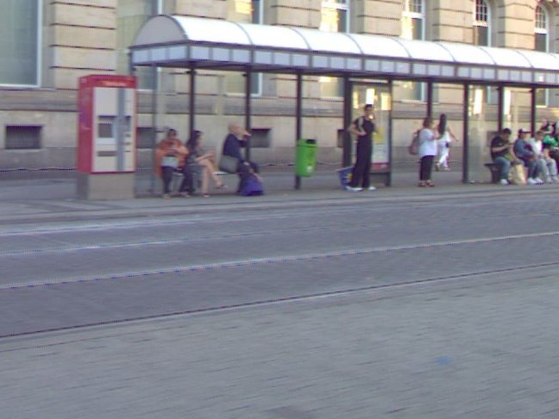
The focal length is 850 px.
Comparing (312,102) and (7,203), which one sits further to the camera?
(312,102)

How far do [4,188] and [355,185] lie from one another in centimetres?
644

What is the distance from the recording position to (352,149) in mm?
17957

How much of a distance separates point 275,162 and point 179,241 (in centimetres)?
1359

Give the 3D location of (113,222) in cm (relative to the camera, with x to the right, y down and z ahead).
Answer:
(-205, 18, 1055)

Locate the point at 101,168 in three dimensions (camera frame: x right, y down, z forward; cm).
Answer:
(-287, -60, 1375)

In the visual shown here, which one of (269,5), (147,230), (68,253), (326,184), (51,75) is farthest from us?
(269,5)

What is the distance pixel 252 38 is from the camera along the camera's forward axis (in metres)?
14.6

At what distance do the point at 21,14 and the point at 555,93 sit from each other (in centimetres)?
2061

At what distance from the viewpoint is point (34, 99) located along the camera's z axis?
57.3 ft

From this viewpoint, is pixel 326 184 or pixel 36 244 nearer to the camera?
pixel 36 244

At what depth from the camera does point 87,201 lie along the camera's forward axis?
1195 centimetres

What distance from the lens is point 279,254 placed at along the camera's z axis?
28.7ft

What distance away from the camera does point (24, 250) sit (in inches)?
323

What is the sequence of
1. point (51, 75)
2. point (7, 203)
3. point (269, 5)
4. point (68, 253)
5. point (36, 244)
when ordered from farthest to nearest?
point (269, 5) > point (51, 75) > point (7, 203) > point (36, 244) > point (68, 253)

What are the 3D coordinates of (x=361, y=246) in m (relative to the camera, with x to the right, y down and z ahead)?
(0.82, 0.36, 9.59)

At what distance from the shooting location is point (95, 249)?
838cm

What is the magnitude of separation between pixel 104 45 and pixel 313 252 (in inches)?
453

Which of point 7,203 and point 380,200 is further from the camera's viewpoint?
point 380,200

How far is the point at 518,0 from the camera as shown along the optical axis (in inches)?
1193

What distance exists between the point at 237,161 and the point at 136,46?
2.75 meters

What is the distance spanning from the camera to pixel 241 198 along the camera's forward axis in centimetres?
1363

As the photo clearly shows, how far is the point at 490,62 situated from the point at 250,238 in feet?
36.7
